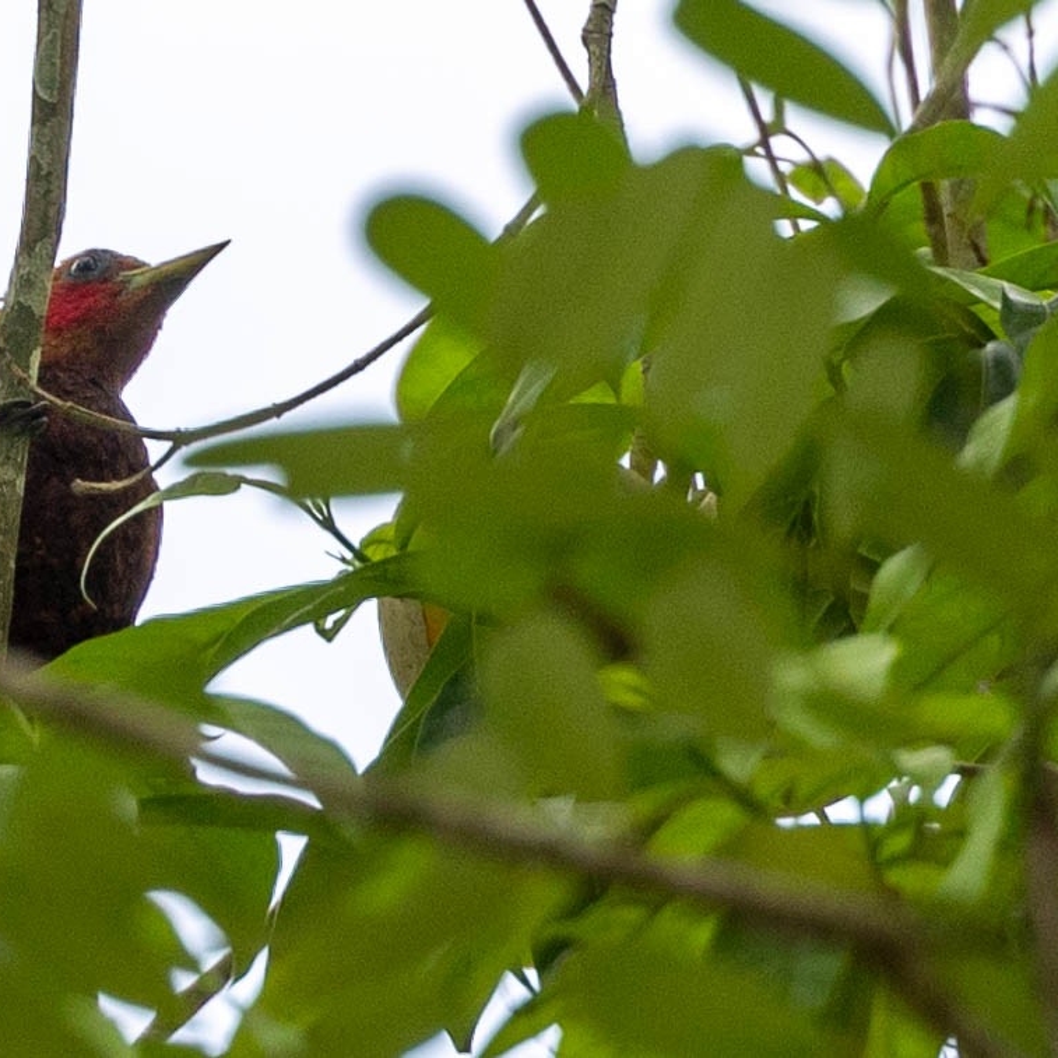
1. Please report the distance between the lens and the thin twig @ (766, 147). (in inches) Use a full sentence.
The depth of the thin twig @ (766, 147) is 38.8 inches.
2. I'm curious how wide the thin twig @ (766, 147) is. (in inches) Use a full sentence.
The real-world width of the thin twig @ (766, 147) is close to 0.1 inches.
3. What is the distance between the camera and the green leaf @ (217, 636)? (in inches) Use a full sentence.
The depth at the green leaf @ (217, 636) is 30.5 inches.
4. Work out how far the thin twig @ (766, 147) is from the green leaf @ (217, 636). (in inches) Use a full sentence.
Between the thin twig @ (766, 147) and the green leaf @ (217, 636), the distance is 12.5 inches.
